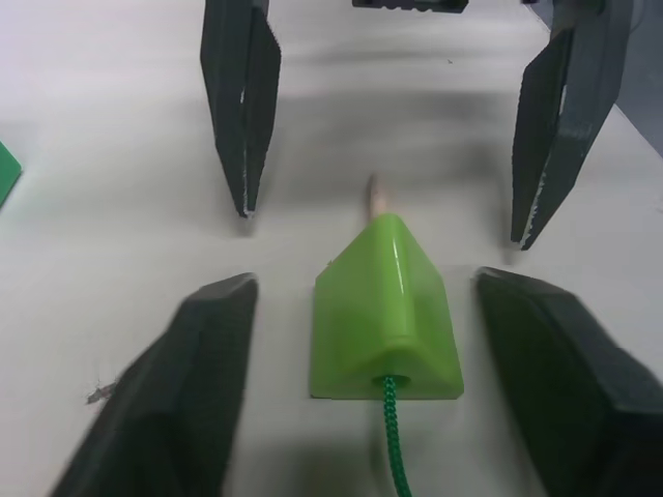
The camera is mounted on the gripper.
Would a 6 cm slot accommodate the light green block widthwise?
yes

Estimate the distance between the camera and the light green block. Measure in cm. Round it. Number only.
8

